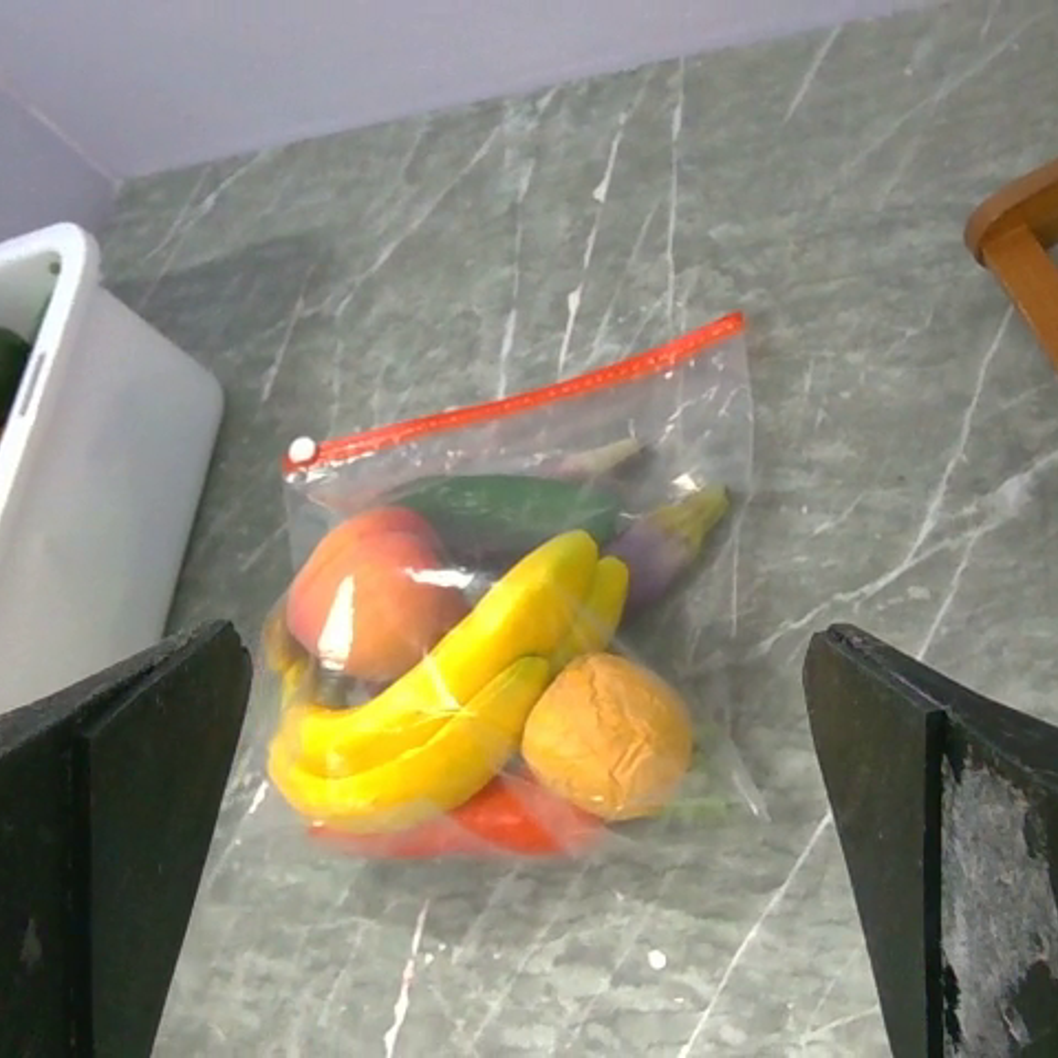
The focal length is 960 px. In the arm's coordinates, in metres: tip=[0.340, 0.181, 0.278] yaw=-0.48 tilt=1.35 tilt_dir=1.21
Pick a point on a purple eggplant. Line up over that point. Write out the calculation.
Purple eggplant: at (662, 541)
Where the gripper would land: (876, 845)
Offset right in the image: about -0.073 m
Offset up in the image: about 0.133 m
Image right, in the arm's axes = (cos(yaw), sin(yaw)) = (cos(-0.48), sin(-0.48)) = (0.887, -0.462)
Image up, in the arm's axes = (-sin(yaw), cos(yaw)) = (0.462, 0.887)
Move = offset right * image right + offset up * image up = -0.073 * (0.887, -0.462) + 0.133 * (0.462, 0.887) = (-0.003, 0.152) m
Target = tip + move = (0.340, 0.181) + (-0.003, 0.152) = (0.337, 0.333) m
Length of the move = sqrt((-0.003)^2 + 0.152^2) = 0.152 m
Lined up to begin with (within 0.02 m)? 0.152 >= 0.02, so no
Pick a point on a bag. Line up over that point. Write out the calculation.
Bag: at (486, 695)
Where the gripper would land: (876, 845)
Offset right in the image: about -0.118 m
Offset up in the image: about 0.050 m
Image right, in the arm's axes = (cos(yaw), sin(yaw)) = (cos(-0.48), sin(-0.48)) = (0.887, -0.462)
Image up, in the arm's axes = (-sin(yaw), cos(yaw)) = (0.462, 0.887)
Move = offset right * image right + offset up * image up = -0.118 * (0.887, -0.462) + 0.050 * (0.462, 0.887) = (-0.082, 0.099) m
Target = tip + move = (0.340, 0.181) + (-0.082, 0.099) = (0.258, 0.280) m
Length of the move = sqrt((-0.082)^2 + 0.099^2) = 0.129 m
Lined up to begin with (within 0.02 m)? 0.129 >= 0.02, so no
